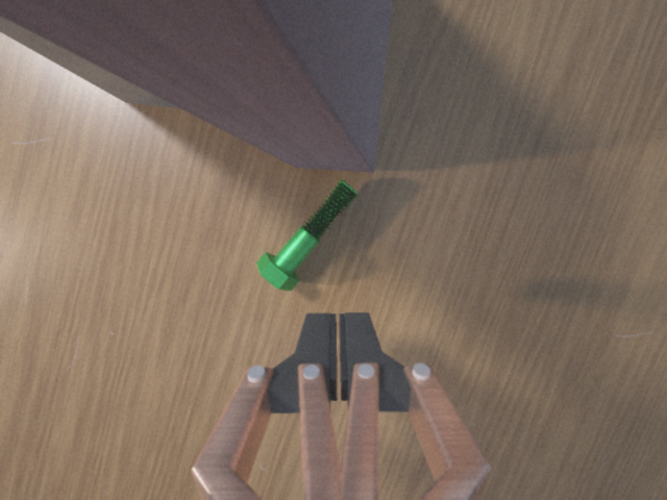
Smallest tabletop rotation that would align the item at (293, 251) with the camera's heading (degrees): 43
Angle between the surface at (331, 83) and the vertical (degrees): 15
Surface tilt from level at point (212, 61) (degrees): 90
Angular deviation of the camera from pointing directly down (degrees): 6
